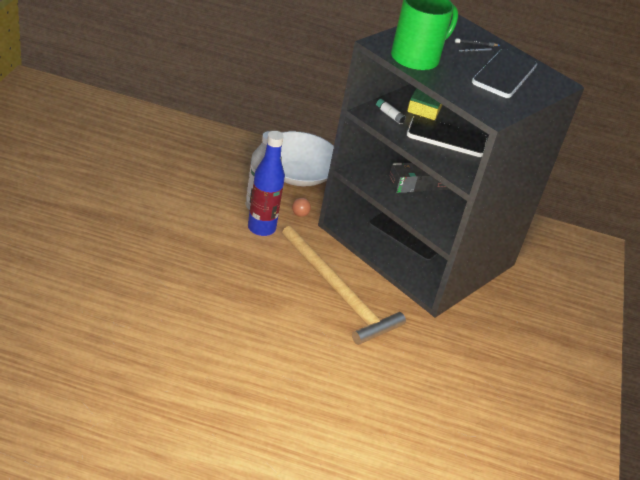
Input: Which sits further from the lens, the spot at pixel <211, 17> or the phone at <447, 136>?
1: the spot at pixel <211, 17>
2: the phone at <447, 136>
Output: 1
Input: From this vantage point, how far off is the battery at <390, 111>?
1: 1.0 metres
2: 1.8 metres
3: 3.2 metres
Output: 2
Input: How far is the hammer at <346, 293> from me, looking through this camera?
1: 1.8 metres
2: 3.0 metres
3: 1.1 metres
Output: 1
